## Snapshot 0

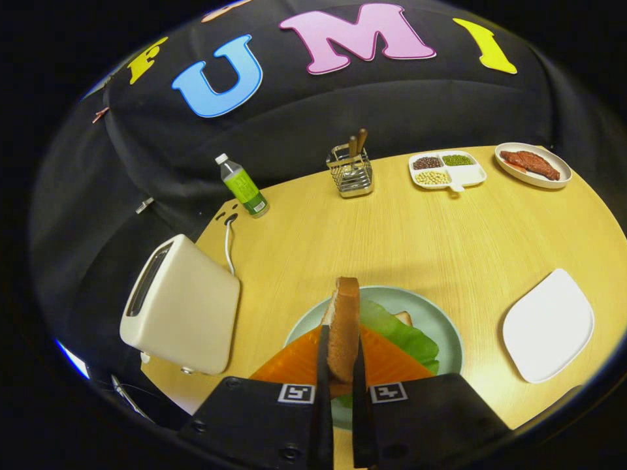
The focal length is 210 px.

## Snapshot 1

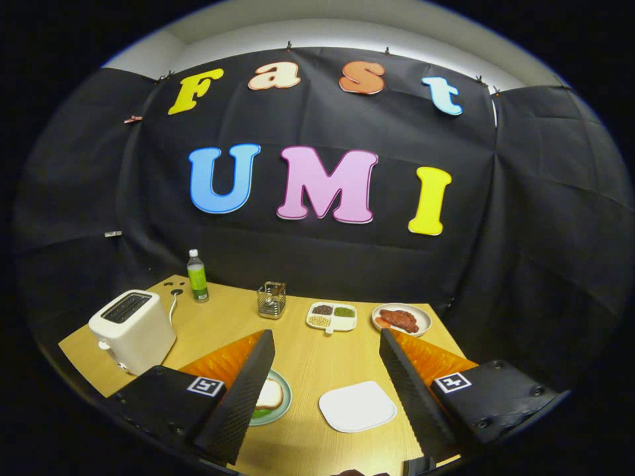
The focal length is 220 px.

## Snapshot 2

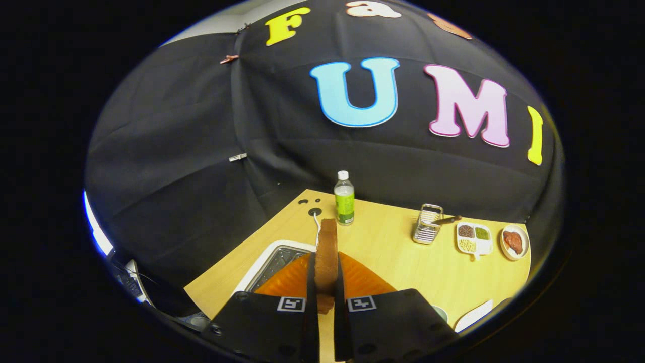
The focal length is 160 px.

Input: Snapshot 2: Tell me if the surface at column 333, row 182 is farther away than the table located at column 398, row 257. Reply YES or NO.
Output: YES
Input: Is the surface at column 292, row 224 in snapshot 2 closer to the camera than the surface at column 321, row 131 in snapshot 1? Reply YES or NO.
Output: YES
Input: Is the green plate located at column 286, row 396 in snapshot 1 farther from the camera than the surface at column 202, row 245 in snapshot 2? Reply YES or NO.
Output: NO
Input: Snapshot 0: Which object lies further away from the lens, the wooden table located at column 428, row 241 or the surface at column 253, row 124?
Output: surface at column 253, row 124
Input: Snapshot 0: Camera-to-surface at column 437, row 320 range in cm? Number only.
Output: 17.7
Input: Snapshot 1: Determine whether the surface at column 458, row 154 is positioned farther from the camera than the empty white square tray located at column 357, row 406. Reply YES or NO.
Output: YES
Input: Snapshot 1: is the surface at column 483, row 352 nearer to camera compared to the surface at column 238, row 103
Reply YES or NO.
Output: YES
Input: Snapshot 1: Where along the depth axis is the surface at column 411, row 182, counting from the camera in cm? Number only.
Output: 74.8
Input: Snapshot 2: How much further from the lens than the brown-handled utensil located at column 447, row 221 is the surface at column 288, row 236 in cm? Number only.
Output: 20.1
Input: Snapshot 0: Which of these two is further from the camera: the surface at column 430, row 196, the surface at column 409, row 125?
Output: surface at column 409, row 125
